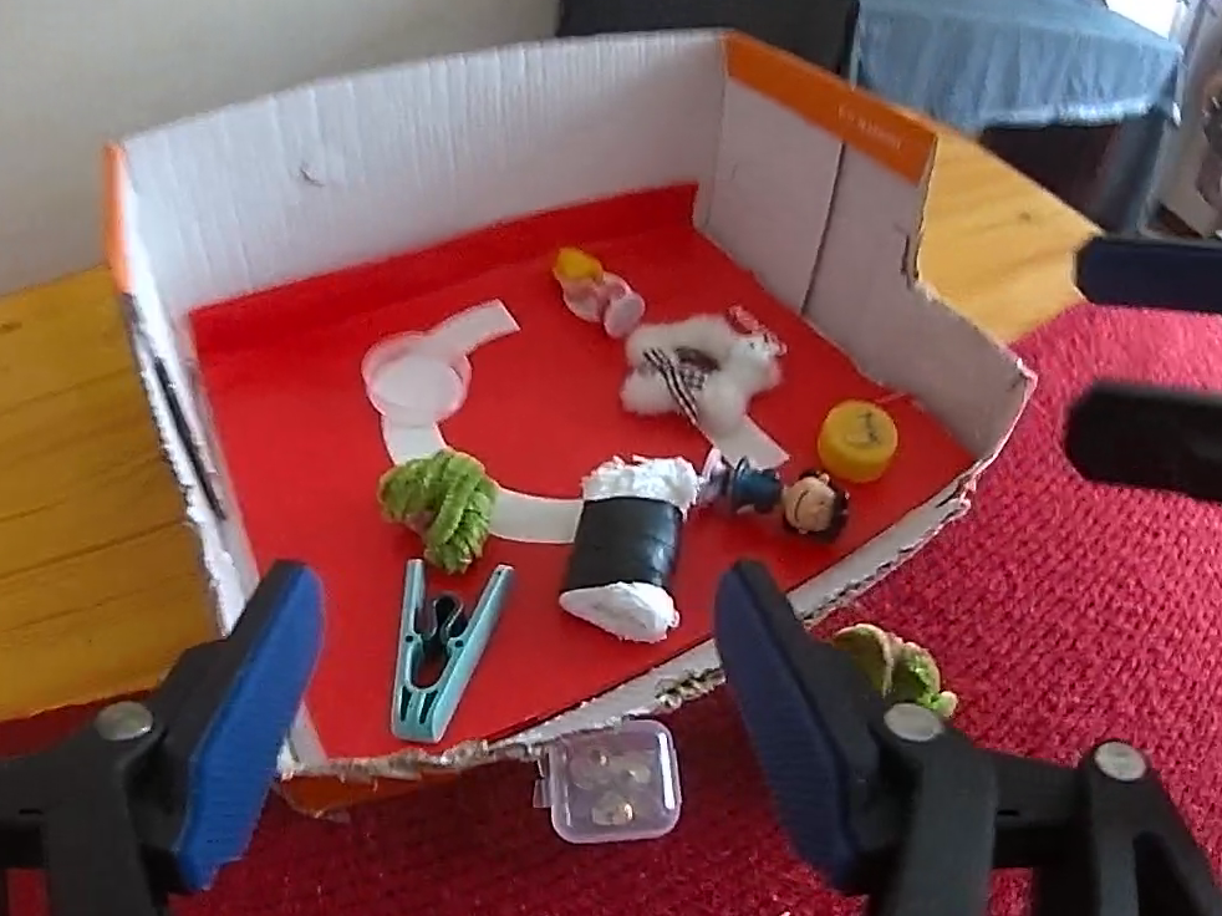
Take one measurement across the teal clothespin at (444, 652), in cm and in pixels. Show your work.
True size ≈ 2.4 cm
Endpoints: (397, 645), (482, 658)
Size in pixels = sqrt((482 - 397)^2 + (658 - 645)^2) = 86 px
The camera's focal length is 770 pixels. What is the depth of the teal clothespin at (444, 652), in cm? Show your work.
Distance = focal length * true size / size in pixels = 770 * 2.4 / 86 = 21.5 cm
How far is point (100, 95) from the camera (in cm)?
105.6
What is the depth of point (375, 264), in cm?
32.2
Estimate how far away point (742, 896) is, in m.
0.163
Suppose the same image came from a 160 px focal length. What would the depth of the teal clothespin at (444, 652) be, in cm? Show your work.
Distance = focal length * true size / size in pixels = 160 * 2.4 / 86 = 4.5 cm
